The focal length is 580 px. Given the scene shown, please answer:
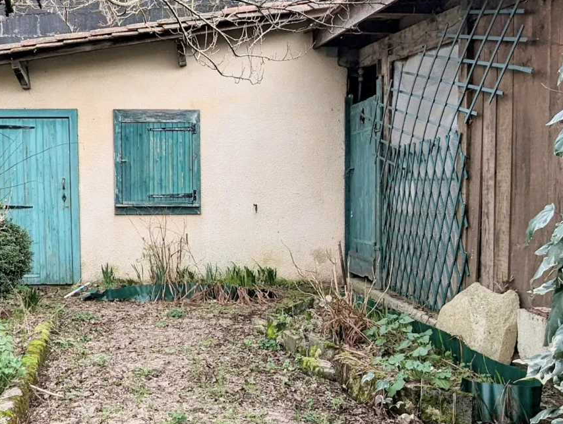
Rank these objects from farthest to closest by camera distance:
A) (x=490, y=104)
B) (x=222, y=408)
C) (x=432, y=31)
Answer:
1. (x=432, y=31)
2. (x=490, y=104)
3. (x=222, y=408)

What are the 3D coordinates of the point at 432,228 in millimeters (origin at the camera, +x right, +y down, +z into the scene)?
(1086, 123, 4557)

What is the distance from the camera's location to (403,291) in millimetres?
4974

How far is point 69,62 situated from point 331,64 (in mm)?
2774

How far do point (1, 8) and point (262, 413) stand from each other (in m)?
6.66

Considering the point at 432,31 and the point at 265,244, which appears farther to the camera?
the point at 265,244

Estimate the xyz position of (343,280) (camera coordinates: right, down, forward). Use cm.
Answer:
(57, 68, 588)

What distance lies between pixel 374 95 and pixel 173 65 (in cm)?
207

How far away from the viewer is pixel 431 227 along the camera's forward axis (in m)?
4.57

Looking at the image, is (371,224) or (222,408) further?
(371,224)

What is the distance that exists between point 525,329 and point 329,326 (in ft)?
3.91

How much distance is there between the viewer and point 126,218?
605 cm

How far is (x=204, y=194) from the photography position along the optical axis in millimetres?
6179

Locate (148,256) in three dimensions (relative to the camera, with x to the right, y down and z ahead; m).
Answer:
(-1.44, 0.48, 6.01)

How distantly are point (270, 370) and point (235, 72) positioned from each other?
346cm

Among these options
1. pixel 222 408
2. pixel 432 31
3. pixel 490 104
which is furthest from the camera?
pixel 432 31

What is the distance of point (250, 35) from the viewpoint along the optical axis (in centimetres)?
599

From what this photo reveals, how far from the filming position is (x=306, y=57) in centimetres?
628

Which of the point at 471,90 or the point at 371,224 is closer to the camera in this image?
the point at 471,90

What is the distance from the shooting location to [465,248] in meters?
4.12

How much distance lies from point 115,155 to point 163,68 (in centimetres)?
106

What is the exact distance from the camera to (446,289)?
14.2 feet

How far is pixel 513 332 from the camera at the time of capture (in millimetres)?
3433
